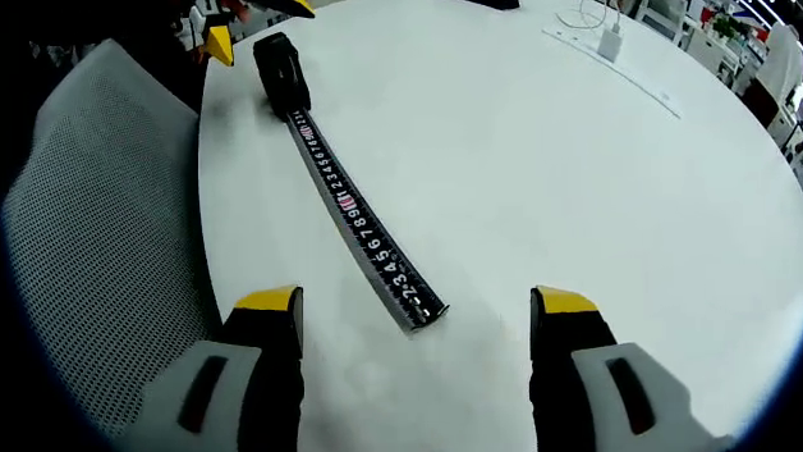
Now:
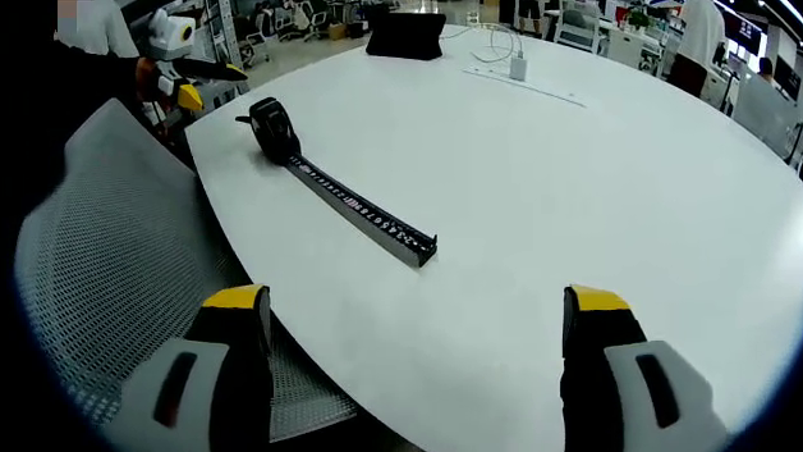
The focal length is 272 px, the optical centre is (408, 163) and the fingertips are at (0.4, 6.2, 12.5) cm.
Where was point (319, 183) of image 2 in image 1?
[308, 149]
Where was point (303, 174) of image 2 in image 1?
[298, 136]
